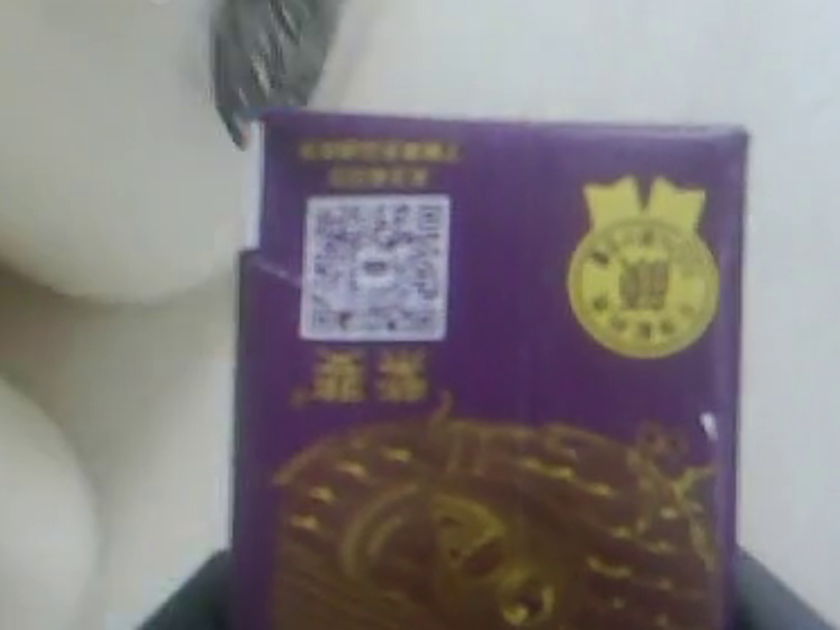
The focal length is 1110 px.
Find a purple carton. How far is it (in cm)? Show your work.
Location: (491, 333)
Endpoints: (236, 559), (728, 573)
Apparent size = √((728 - 236)² + (573 - 559)²) = 492 px
Real size ≈ 4.5 cm
Distance from the camera = focal length × real size / apparent size = 1110 × 4.5 / 492 = 10.2 cm
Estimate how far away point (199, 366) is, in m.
0.290
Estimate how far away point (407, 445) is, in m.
0.101
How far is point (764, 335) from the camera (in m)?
0.271
